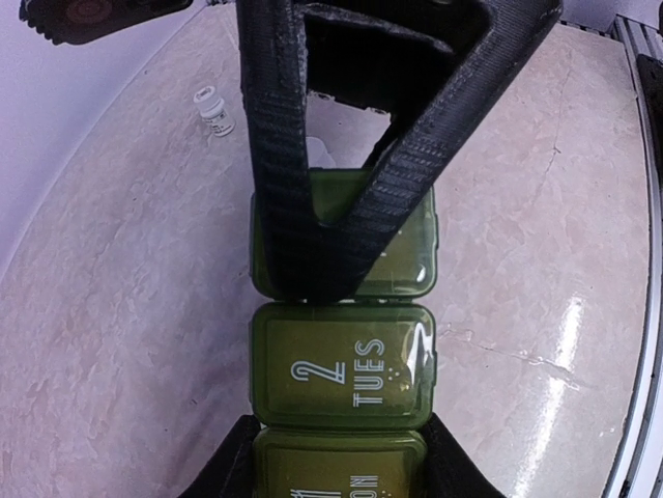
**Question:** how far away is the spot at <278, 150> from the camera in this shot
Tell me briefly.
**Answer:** Measured from the camera, the spot at <278, 150> is 65 mm away.

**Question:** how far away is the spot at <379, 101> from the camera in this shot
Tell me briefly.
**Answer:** Measured from the camera, the spot at <379, 101> is 102 mm away.

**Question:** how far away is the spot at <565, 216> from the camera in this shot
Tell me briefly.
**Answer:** Measured from the camera, the spot at <565, 216> is 246 mm away.

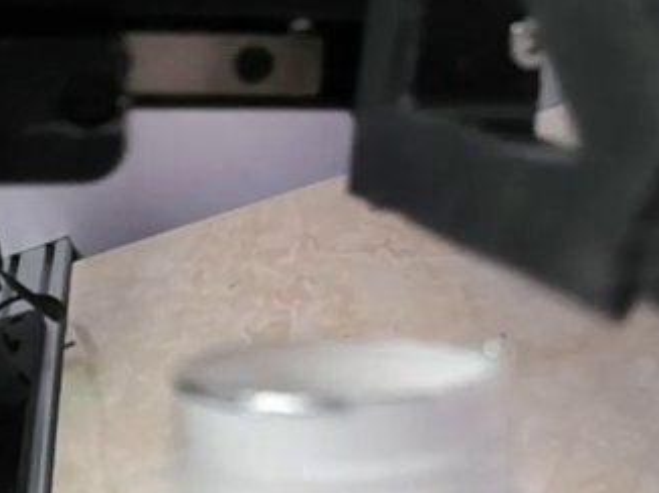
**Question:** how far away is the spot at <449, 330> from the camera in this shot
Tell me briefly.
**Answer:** Measured from the camera, the spot at <449, 330> is 564 mm away.

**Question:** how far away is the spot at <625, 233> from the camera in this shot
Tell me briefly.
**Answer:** Measured from the camera, the spot at <625, 233> is 70 mm away.

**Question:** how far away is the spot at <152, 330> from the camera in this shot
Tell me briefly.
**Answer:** Measured from the camera, the spot at <152, 330> is 649 mm away.

